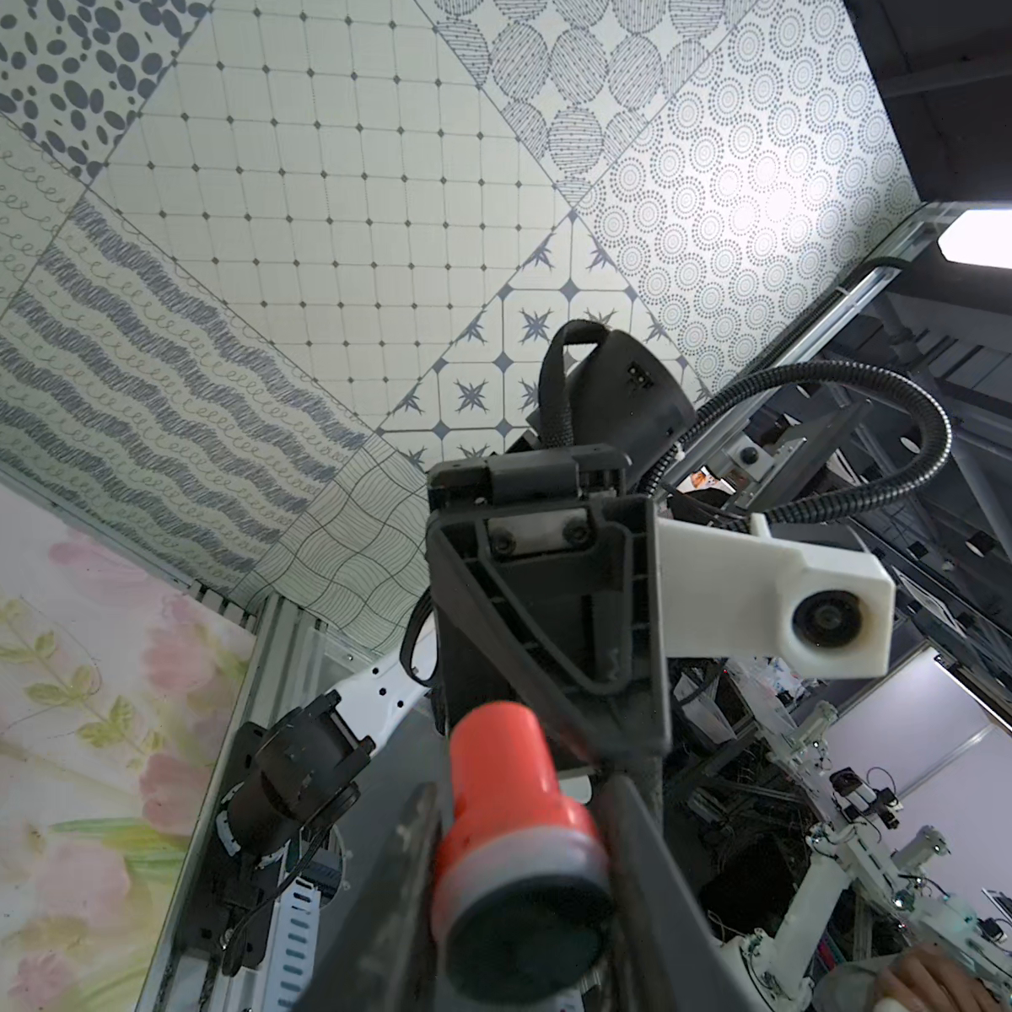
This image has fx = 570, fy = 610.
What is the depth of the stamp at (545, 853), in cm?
8.0
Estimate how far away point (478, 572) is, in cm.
15.3
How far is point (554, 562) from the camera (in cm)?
15.9
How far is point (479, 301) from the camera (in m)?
0.662
